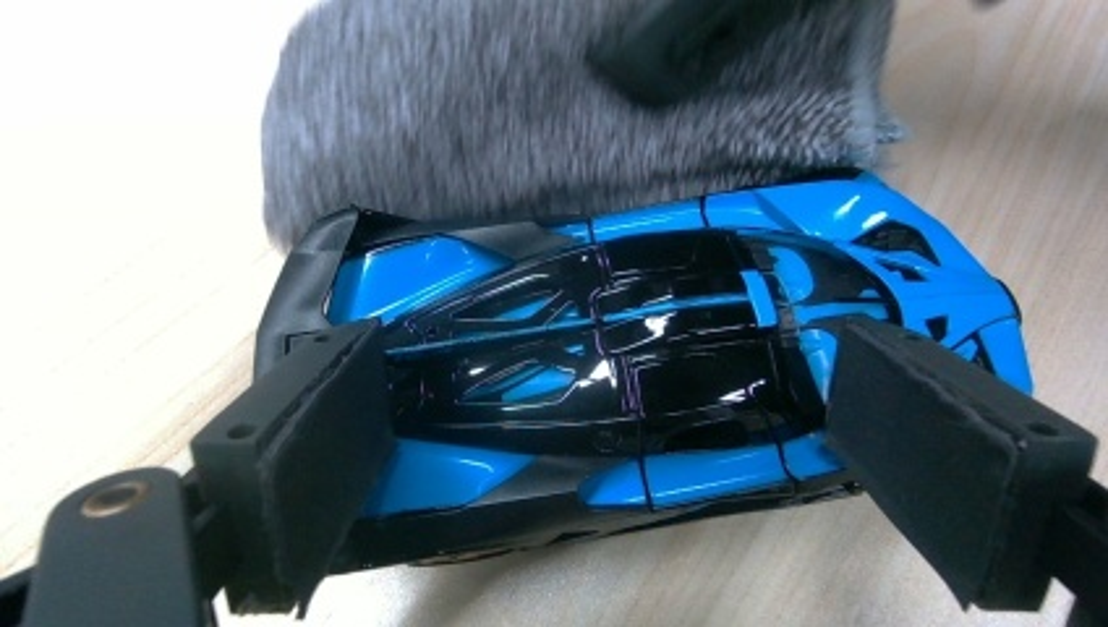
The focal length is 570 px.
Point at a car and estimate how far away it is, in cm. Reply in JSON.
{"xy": [610, 343], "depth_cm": 9.4}
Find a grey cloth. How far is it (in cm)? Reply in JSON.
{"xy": [445, 113], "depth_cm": 11.9}
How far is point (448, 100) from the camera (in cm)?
11.9
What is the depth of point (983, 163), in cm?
15.9
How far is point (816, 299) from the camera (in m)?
0.099
